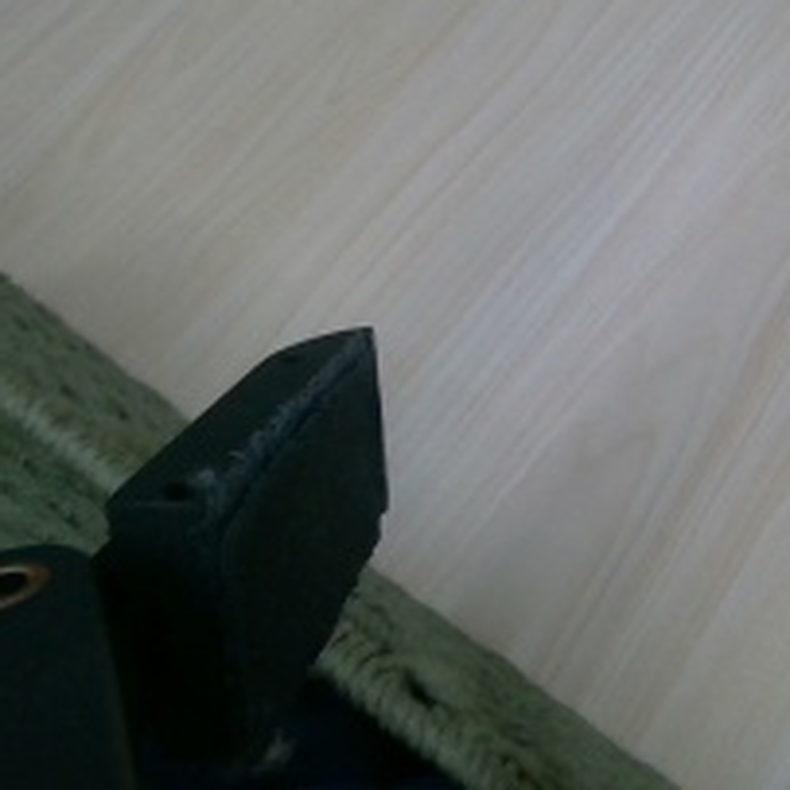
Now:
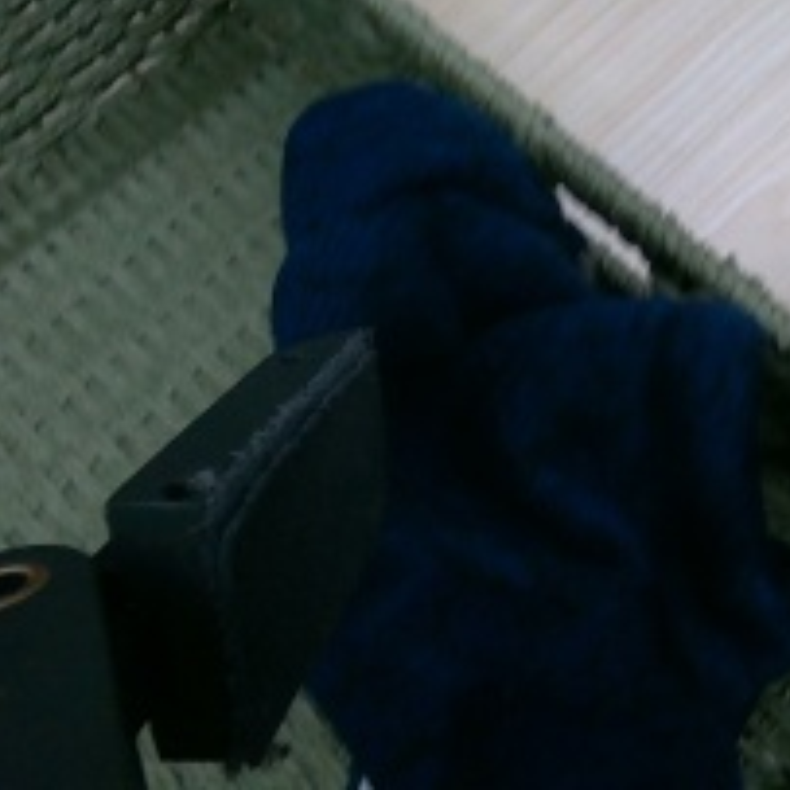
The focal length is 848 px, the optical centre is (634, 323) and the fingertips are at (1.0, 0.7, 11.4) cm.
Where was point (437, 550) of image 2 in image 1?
out of view
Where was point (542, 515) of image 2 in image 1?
out of view
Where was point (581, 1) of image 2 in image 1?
[363, 240]
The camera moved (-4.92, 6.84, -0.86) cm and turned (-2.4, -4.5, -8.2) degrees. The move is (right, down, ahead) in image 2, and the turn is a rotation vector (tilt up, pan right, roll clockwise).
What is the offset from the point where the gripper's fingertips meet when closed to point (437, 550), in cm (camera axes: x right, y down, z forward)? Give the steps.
Same point in image 1: out of view, so can't triangulate
Estimated depth ≈ 13.6 cm
Right of the camera = (x - centre x) · depth / focal length = (437 - 634) · 13.6 / 848 = -3.2 cm
Down from the camera = (y - centre y) · depth / focal length = (550 - 323) · 13.6 / 848 = 3.6 cm
From the fingertips = (right, down, depth) - fingertips = (-3.2, 3.6, 13.6) - (1.0, 0.7, 11.4) = (-4.2, 2.9, 2.2) cm
Between the fingers? no
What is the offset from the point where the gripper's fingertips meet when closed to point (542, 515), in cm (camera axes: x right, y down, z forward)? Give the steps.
Same point in image 1: out of view, so can't triangulate
Estimated depth ≈ 14.3 cm
Right of the camera = (x - centre x) · depth / focal length = (542 - 634) · 14.3 / 848 = -1.6 cm
Down from the camera = (y - centre y) · depth / focal length = (515 - 323) · 14.3 / 848 = 3.2 cm
From the fingertips = (right, down, depth) - fingertips = (-1.6, 3.2, 14.3) - (1.0, 0.7, 11.4) = (-2.6, 2.5, 2.9) cm
Between the fingers? no
